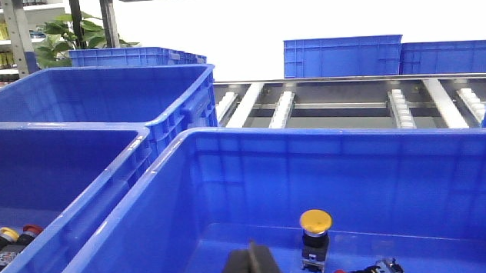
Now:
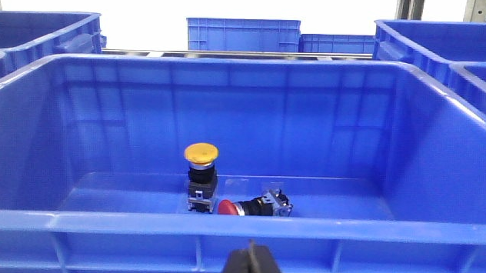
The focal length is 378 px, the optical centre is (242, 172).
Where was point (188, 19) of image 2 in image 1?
[284, 42]
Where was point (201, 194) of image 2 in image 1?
[314, 257]
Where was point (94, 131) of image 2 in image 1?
[217, 189]
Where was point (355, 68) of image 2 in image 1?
[476, 137]
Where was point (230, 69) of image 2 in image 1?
[342, 139]
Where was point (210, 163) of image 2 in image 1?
[324, 231]
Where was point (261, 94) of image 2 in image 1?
[373, 160]
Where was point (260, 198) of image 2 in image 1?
[374, 269]
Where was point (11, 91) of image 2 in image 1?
[161, 174]
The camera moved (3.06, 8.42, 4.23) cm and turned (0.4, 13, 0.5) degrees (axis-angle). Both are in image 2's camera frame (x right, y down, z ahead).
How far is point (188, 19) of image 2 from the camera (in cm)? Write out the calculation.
Match in image 1: (284, 42)
Lens distortion: small
Corrected for the turn = (284, 42) rotated by (-0.4, -13, -0.5) degrees = (197, 45)
Shift in y = 45 − 19 = 26 px
Pixels from centre = 45 − 172 = -127 px
Depth = (focal length × move down − pixels from centre × move ahead) / shift = (378 × 8.42 − (-127) × 4.23) / 26 = (3182.76 − (-537.21)) / 26 = 3719.97 / 26 = 143.1 cm
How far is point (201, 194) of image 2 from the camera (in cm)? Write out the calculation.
Match in image 1: (314, 257)
Lens distortion: small
Corrected for the turn = (314, 257) rotated by (-0.4, -13, -0.5) degrees = (228, 258)
Shift in y = 258 − 194 = 64 px
Pixels from centre = 258 − 172 = 86 px
Depth = (focal length × move down − pixels from centre × move ahead) / shift = (378 × 8.42 − 86 × 4.23) / 64 = (3182.76 − 363.78) / 64 = 2818.98 / 64 = 44.0 cm
